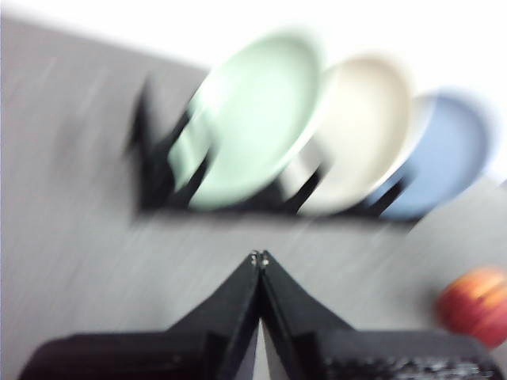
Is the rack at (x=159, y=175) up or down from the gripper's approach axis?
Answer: In the gripper's own frame, the vertical direction toward the rack at (x=159, y=175) is down.
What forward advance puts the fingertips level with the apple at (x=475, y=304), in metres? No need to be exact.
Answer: Still 0.18 m.
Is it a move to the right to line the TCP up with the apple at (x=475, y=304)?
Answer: Yes
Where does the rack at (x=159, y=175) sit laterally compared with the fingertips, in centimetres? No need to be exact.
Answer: 10 cm to the left to line up with the rack at (x=159, y=175).
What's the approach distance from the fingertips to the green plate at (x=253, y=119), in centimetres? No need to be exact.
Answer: That'd be 26 cm.
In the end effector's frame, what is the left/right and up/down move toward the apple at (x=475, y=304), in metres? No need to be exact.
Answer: The alignment correction needed for the apple at (x=475, y=304) in the tool frame is 0.21 m to the right and 0.16 m down.
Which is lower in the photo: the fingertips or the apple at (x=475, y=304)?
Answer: The apple at (x=475, y=304) is lower in the photo.
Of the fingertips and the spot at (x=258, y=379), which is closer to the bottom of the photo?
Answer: The spot at (x=258, y=379) is nearer the bottom of the photo than the fingertips.
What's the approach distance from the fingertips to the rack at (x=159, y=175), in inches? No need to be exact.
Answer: Approximately 9 in.
